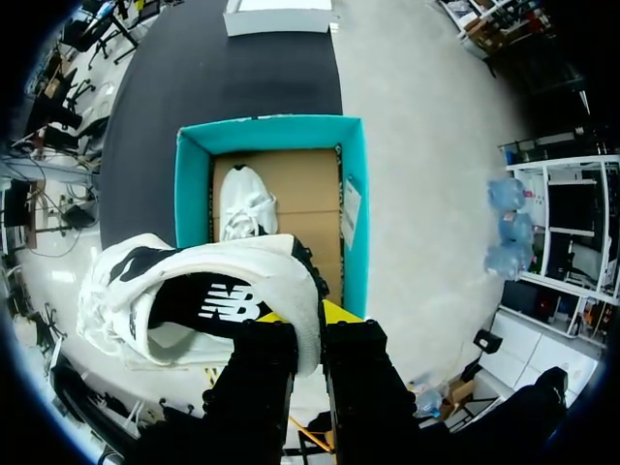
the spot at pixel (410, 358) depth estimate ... 1.43 m
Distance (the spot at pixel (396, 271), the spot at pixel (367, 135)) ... 0.95 m
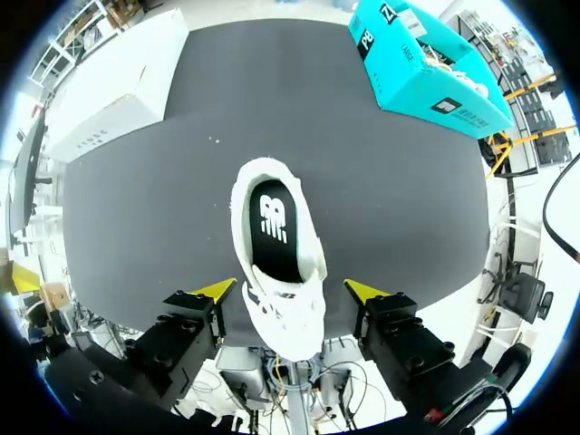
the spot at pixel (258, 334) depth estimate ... 0.27 m
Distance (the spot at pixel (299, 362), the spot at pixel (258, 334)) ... 0.94 m
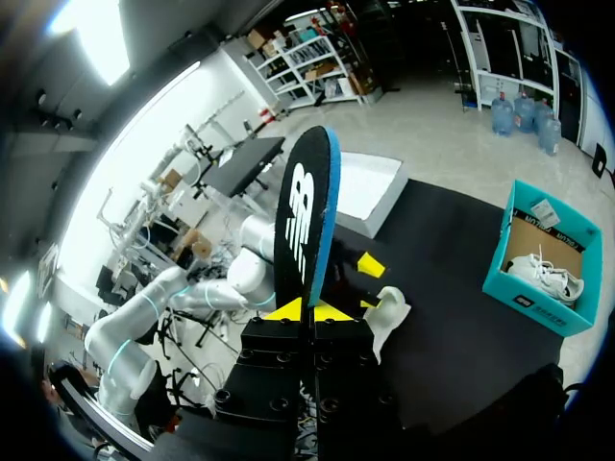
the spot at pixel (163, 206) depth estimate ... 3.33 m
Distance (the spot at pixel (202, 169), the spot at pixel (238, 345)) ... 2.32 m
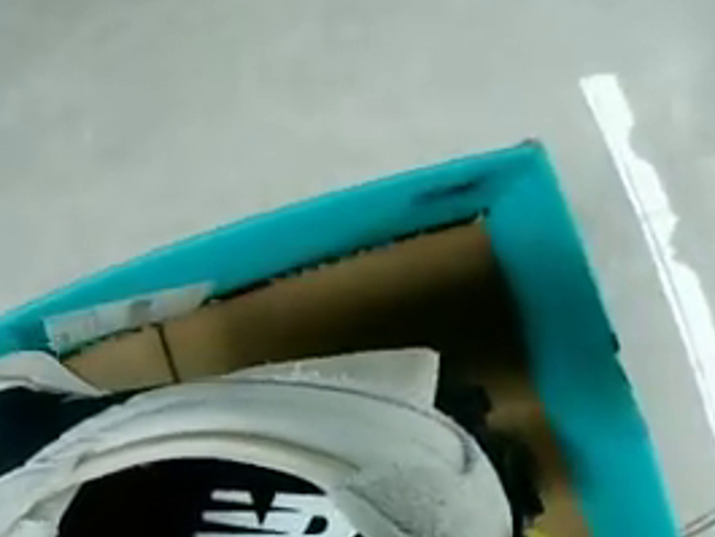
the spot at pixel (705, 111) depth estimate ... 1.27 m
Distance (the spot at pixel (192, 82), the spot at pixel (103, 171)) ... 0.30 m
